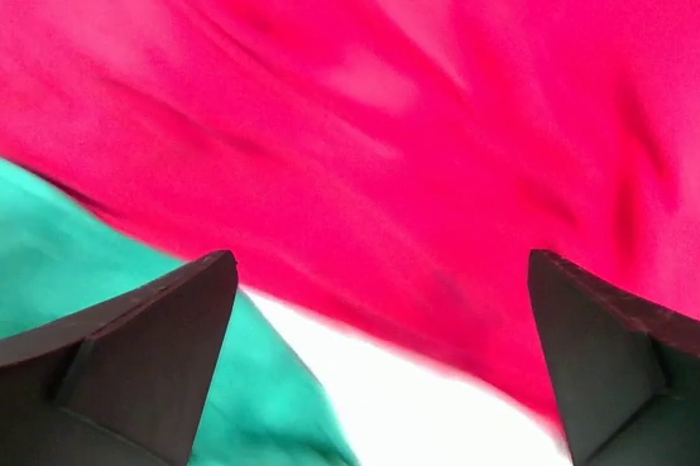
Q1. Estimate the distance between the fingertips and the green cloth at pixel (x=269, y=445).
A1. I estimate 140 mm.

